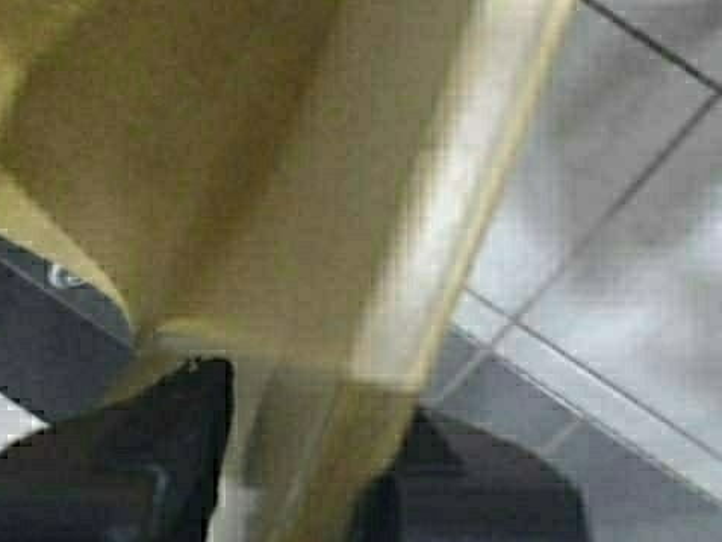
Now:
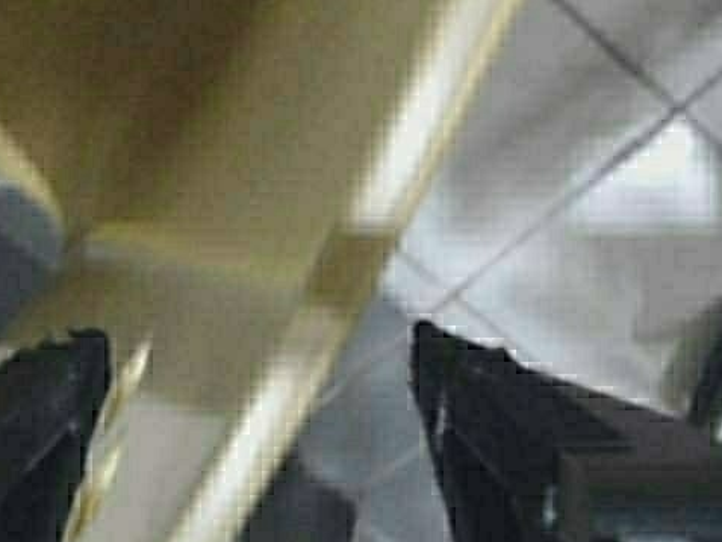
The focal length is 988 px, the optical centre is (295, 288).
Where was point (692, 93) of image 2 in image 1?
out of view
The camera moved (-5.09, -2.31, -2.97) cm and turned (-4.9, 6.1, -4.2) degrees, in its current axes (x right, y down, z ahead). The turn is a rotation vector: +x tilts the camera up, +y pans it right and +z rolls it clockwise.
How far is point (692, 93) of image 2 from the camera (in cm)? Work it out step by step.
Match in image 1: out of view, so can't triangulate
Depth ≈ 85.2 cm
